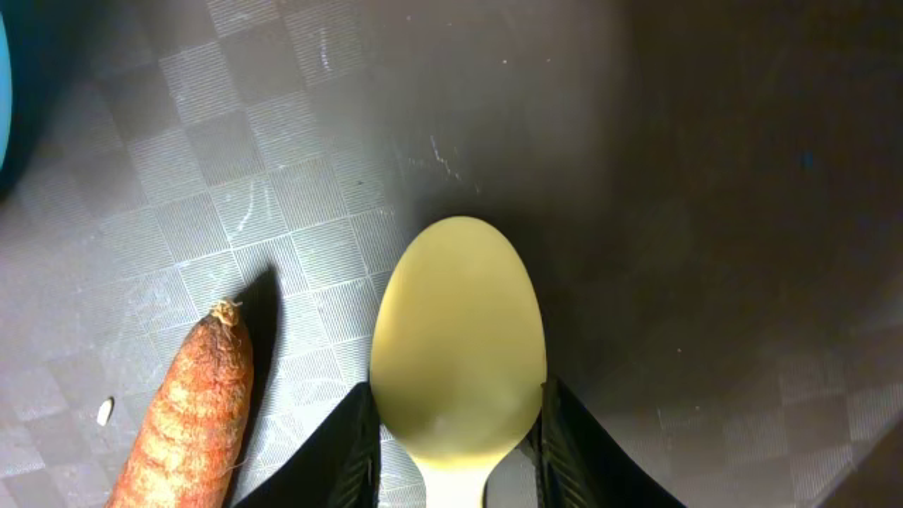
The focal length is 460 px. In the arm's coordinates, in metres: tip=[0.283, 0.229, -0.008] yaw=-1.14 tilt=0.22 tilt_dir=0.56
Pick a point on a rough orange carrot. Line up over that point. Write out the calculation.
Rough orange carrot: pixel (191, 414)
Going straight down, the gripper lands at: (446, 419)
Gap right in the image: about -0.045 m
Gap up in the image: about 0.010 m
Image right, in the arm's axes = (cos(yaw), sin(yaw)) = (cos(-1.14), sin(-1.14)) = (0.418, -0.909)
Image up, in the arm's axes = (-sin(yaw), cos(yaw)) = (0.909, 0.418)
Move = gap right * image right + gap up * image up = -0.045 * (0.418, -0.909) + 0.010 * (0.909, 0.418) = (-0.010, 0.045) m
Goal = tip + move = (0.283, 0.229) + (-0.010, 0.045) = (0.273, 0.274) m
Length of the move = sqrt((-0.010)^2 + 0.045^2) = 0.046 m
Lined up before moving (within 0.02 m)? 0.046 >= 0.02, so no
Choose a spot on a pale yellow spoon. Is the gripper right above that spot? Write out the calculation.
Pale yellow spoon: pixel (457, 339)
Going straight down, the gripper lands at: (446, 419)
Gap right in the image: about 0.002 m
Gap up in the image: about 0.021 m
Image right, in the arm's axes = (cos(yaw), sin(yaw)) = (cos(-1.14), sin(-1.14)) = (0.418, -0.909)
Image up, in the arm's axes = (-sin(yaw), cos(yaw)) = (0.909, 0.418)
Move = gap right * image right + gap up * image up = 0.002 * (0.418, -0.909) + 0.021 * (0.909, 0.418) = (0.020, 0.007) m
Goal = tip + move = (0.283, 0.229) + (0.020, 0.007) = (0.303, 0.236) m
Length of the move = sqrt(0.020^2 + 0.007^2) = 0.021 m
Lined up (within 0.02 m)? 0.021 >= 0.02, so no
